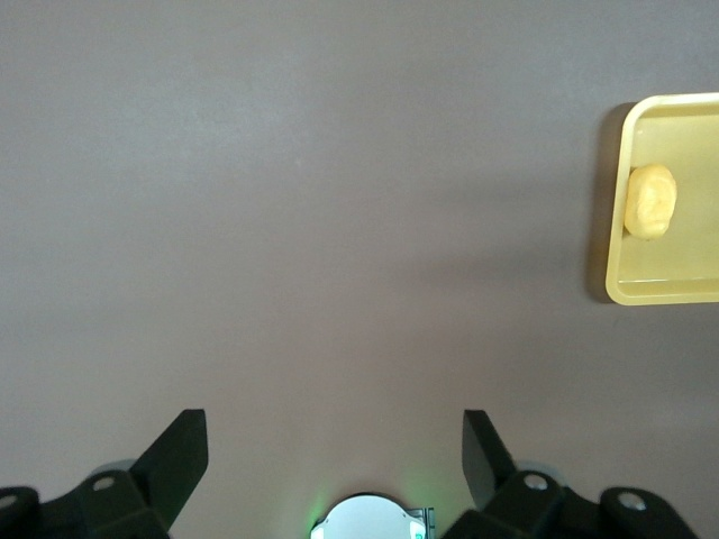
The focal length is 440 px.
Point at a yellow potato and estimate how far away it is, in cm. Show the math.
Position in the image: (653, 184)
Edge pixels: (647, 238), (655, 164)
Size in the image = sqrt((655 - 647)^2 + (238 - 164)^2) = 74 px
True size ≈ 8.9 cm
Distance from the camera = focal length * true size / size in the image = 440 * 8.9 / 74 = 52.9 cm
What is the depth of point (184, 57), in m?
0.520
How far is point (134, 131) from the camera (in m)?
0.545
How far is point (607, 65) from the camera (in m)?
0.515
